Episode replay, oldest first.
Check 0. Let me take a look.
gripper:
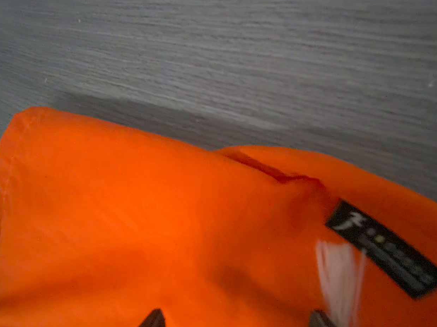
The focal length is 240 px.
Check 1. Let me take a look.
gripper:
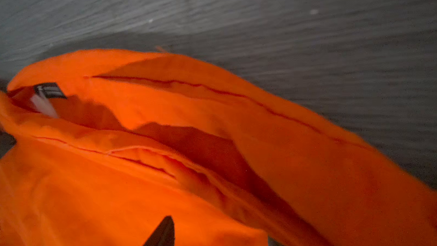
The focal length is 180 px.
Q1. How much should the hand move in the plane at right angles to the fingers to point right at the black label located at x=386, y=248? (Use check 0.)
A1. Adjust 6 centimetres to the right and 3 centimetres up.

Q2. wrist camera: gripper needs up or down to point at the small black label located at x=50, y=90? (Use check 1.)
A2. Should be up.

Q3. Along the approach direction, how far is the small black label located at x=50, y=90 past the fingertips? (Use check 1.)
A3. 9 centimetres along the approach axis.

